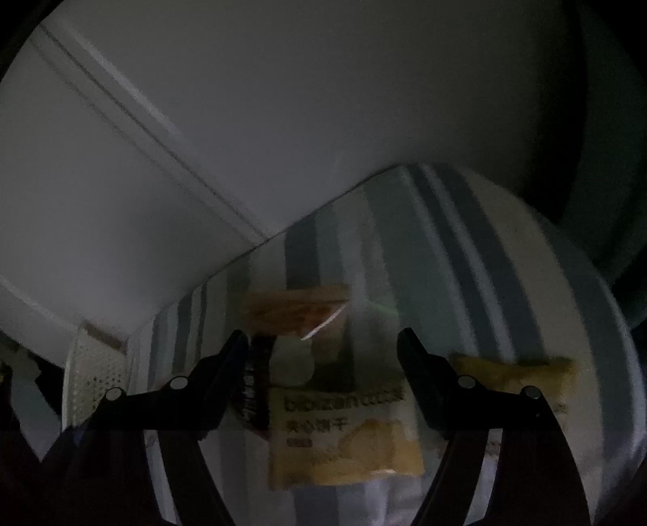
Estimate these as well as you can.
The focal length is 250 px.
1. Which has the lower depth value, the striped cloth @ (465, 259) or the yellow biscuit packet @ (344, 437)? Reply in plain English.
The yellow biscuit packet, by the look of it.
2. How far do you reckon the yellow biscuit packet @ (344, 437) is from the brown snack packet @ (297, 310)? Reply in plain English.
Best guess: 3 inches.
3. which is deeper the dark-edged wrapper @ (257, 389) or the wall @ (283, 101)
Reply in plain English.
I'd go with the wall.
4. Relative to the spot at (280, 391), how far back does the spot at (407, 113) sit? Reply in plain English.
It's 2 inches farther away.
